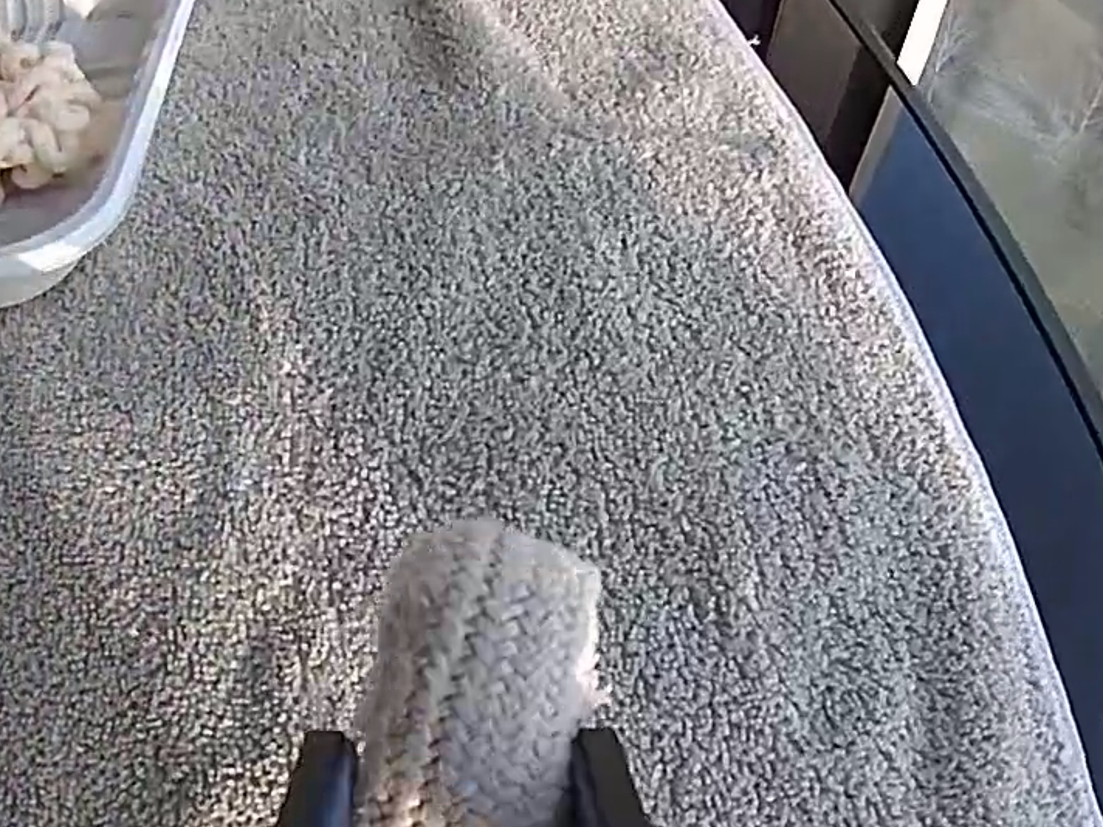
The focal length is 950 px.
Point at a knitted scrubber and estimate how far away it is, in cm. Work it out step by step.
Position in the image: (482, 683)
Edges: (361, 703), (571, 743)
Apparent size = √((571 - 361)² + (743 - 703)²) = 214 px
Real size ≈ 2.6 cm
Depth = focal length × real size / apparent size = 950 × 2.6 / 214 = 11.5 cm
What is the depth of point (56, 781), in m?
0.16
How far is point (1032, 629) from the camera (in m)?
0.18
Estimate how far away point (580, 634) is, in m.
0.12
